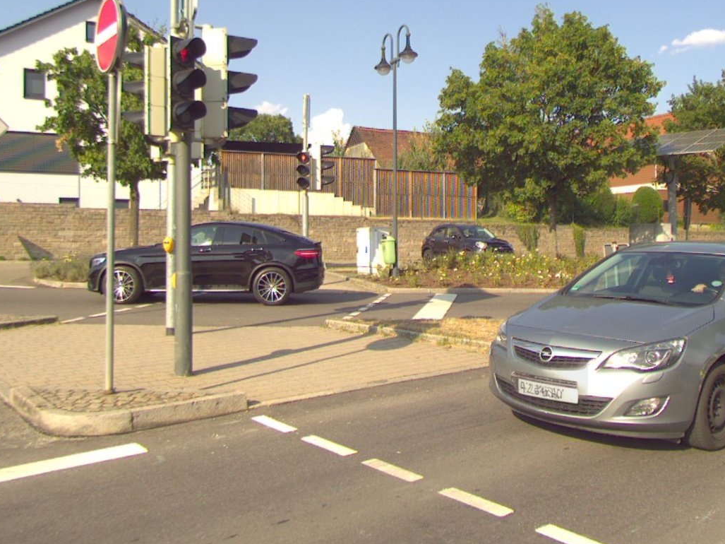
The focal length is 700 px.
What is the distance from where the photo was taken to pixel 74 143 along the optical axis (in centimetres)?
1946

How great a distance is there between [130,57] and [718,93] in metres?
25.2

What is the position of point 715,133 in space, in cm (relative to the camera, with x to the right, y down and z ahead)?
(1186, -445, 2305)

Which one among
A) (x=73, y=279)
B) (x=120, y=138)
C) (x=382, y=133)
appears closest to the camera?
(x=120, y=138)

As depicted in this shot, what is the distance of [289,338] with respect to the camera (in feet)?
31.0

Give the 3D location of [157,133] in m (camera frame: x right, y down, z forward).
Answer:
(-2.11, -1.37, 7.23)

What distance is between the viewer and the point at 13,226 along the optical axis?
27972 millimetres

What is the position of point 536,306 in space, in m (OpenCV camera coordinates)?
(1.48, 0.28, 5.95)

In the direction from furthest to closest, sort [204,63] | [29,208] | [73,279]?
1. [29,208]
2. [73,279]
3. [204,63]

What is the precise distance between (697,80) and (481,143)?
13.0 meters

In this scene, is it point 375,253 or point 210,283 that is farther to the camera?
point 375,253

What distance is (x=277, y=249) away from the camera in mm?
13529

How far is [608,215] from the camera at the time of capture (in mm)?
41811

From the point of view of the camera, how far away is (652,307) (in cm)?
524

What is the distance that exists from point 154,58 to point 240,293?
339 inches

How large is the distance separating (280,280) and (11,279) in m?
8.74

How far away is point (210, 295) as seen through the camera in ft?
48.6

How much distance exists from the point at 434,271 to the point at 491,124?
5.43 metres

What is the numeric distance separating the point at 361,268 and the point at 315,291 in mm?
4636

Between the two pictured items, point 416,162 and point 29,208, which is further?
point 416,162

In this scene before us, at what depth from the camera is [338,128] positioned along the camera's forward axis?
4552 centimetres

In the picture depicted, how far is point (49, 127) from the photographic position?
19.0m

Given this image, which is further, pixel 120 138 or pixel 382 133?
pixel 382 133
